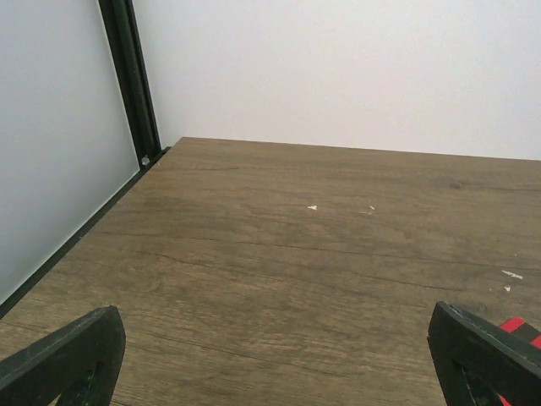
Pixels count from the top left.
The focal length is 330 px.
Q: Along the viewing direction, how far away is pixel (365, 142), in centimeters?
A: ~47.9 cm
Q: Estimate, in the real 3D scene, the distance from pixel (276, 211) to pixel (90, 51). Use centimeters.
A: ~29.7 cm
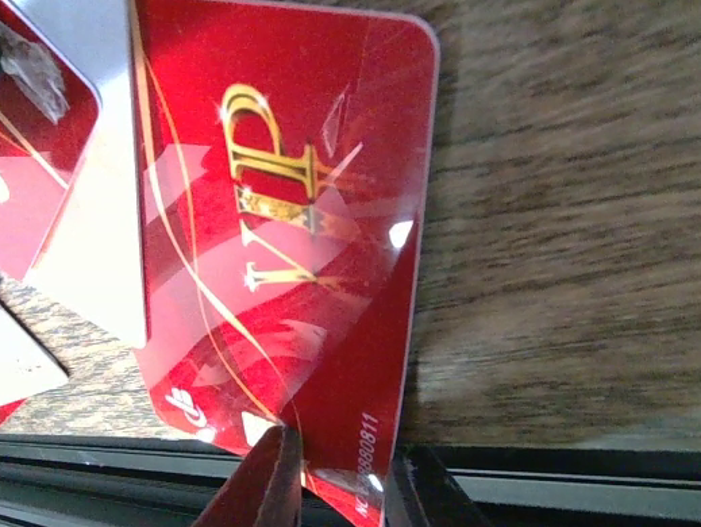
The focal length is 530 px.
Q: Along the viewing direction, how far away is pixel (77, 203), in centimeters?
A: ~7.8 cm
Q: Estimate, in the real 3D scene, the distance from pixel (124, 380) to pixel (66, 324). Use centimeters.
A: ~1.7 cm
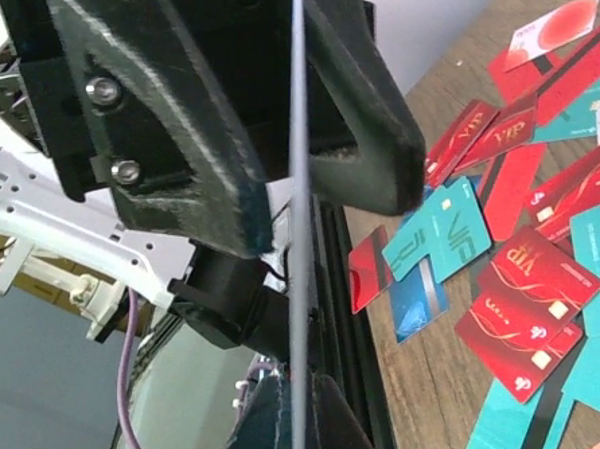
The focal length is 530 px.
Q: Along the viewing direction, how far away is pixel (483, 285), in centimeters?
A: ~37.3 cm
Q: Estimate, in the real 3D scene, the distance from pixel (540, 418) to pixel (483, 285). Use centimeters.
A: ~10.6 cm
